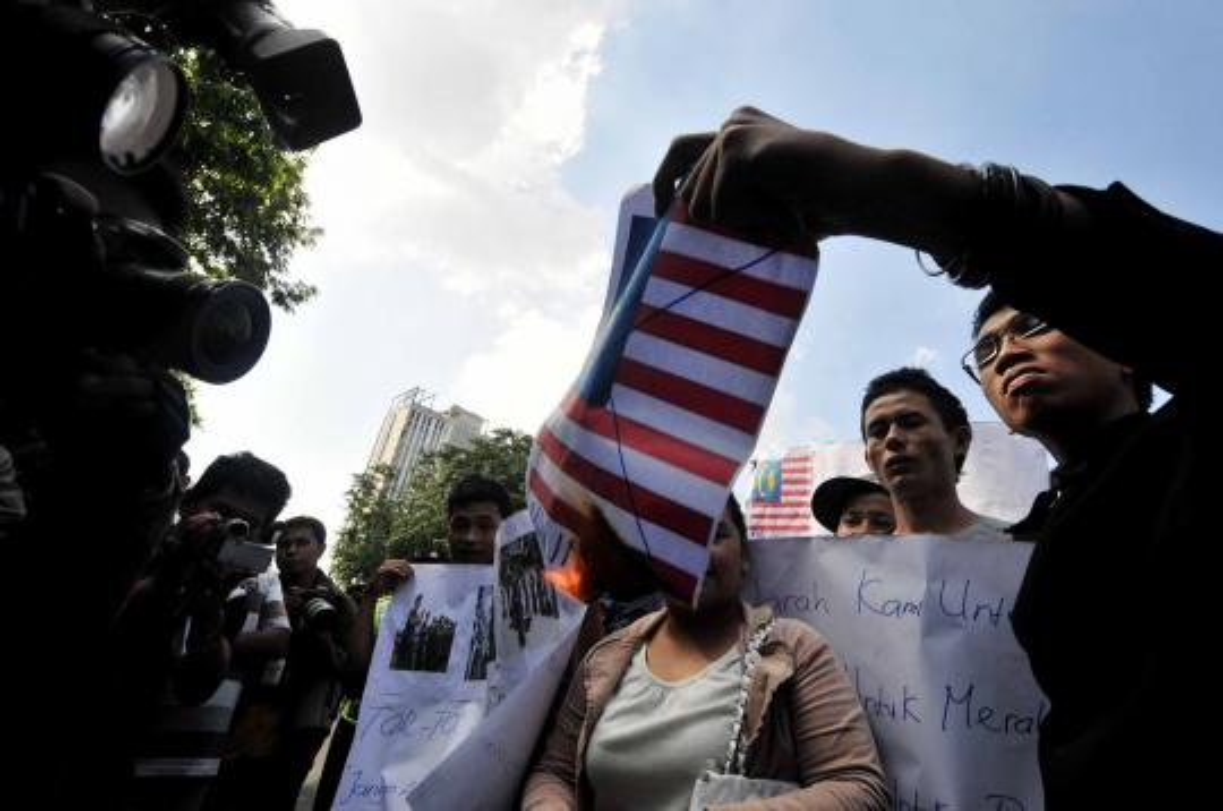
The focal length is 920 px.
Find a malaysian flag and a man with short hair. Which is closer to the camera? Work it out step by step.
Malaysian flag: at (669, 393), depth: about 108.0 cm
Man with short hair: at (920, 454), depth: about 188.3 cm
Compare the depths: 108.0 < 188.3
Closer to the camera: malaysian flag
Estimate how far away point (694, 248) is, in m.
1.08
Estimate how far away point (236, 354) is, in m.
1.17
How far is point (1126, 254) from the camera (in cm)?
80.5
